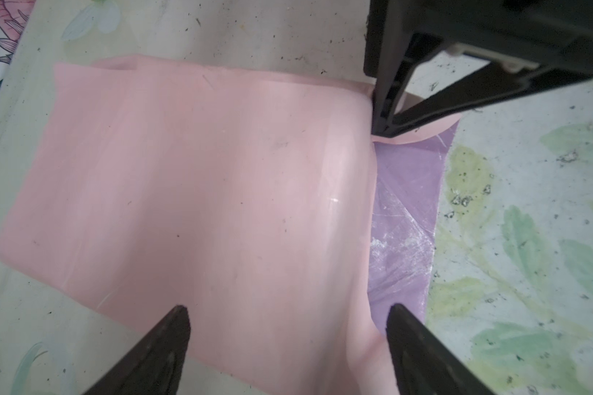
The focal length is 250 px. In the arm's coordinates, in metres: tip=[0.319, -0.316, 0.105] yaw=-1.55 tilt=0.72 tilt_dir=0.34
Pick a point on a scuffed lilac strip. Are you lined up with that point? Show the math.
Scuffed lilac strip: pixel (406, 205)
Where the gripper would land if lowered vertically: (295, 313)
Error right in the picture: about 0.063 m
Error up in the picture: about 0.051 m
Picture right, in the arm's axes = (cos(yaw), sin(yaw)) = (cos(-1.55), sin(-1.55)) = (0.021, -1.000)
Picture up, in the arm's axes = (-sin(yaw), cos(yaw)) = (1.000, 0.021)
Move = error right * picture right + error up * picture up = 0.063 * (0.021, -1.000) + 0.051 * (1.000, 0.021) = (0.052, -0.062) m
Goal = tip + move = (0.319, -0.316) + (0.052, -0.062) = (0.371, -0.378) m
Distance to move = sqrt(0.052^2 + (-0.062)^2) = 0.081 m
Lined up (within 0.02 m)? 0.081 >= 0.02, so no
